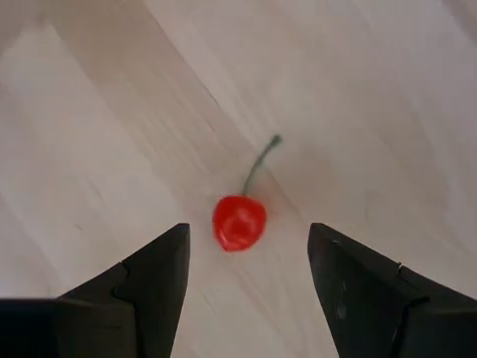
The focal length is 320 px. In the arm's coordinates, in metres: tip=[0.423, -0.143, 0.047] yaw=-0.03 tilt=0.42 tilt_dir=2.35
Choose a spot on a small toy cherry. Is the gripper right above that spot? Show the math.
Small toy cherry: pixel (240, 212)
Where the gripper would land: (265, 225)
Gap right in the picture: about -0.009 m
Gap up in the picture: about 0.006 m
Picture right, in the arm's axes = (cos(yaw), sin(yaw)) = (cos(-0.03), sin(-0.03)) = (1.000, -0.030)
Picture up, in the arm's axes = (-sin(yaw), cos(yaw)) = (0.030, 1.000)
Move = gap right * picture right + gap up * picture up = -0.009 * (1.000, -0.030) + 0.006 * (0.030, 1.000) = (-0.009, 0.006) m
Goal = tip + move = (0.423, -0.143) + (-0.009, 0.006) = (0.414, -0.137) m
Length of the move = sqrt((-0.009)^2 + 0.006^2) = 0.011 m
Lined up (within 0.02 m)? 0.011 < 0.02, so yes
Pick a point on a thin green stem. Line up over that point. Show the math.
Thin green stem: pixel (275, 140)
Where the gripper would land: (265, 225)
Gap right in the picture: about 0.002 m
Gap up in the picture: about 0.035 m
Picture right, in the arm's axes = (cos(yaw), sin(yaw)) = (cos(-0.03), sin(-0.03)) = (1.000, -0.030)
Picture up, in the arm's axes = (-sin(yaw), cos(yaw)) = (0.030, 1.000)
Move = gap right * picture right + gap up * picture up = 0.002 * (1.000, -0.030) + 0.035 * (0.030, 1.000) = (0.003, 0.035) m
Goal = tip + move = (0.423, -0.143) + (0.003, 0.035) = (0.426, -0.108) m
Length of the move = sqrt(0.003^2 + 0.035^2) = 0.035 m
Lined up before moving (within 0.02 m)? 0.035 >= 0.02, so no
